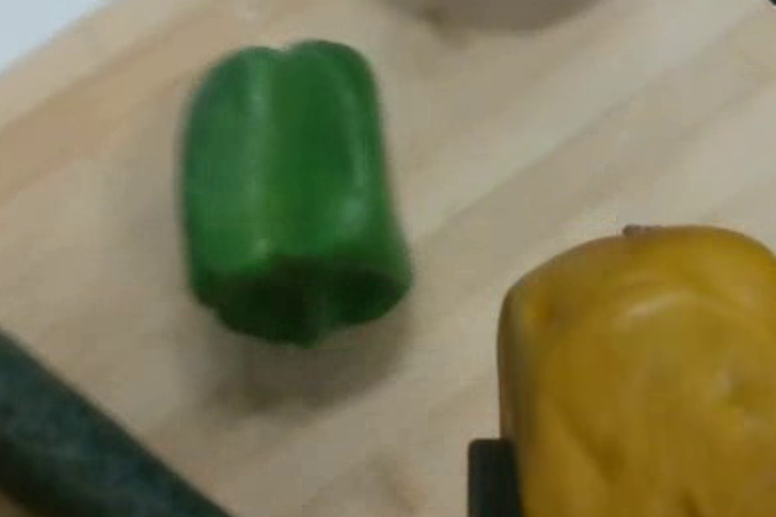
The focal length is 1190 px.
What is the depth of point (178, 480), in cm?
36.8
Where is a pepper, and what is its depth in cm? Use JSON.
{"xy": [291, 225], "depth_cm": 33.2}
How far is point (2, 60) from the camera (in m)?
0.425
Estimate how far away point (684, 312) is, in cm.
15.9
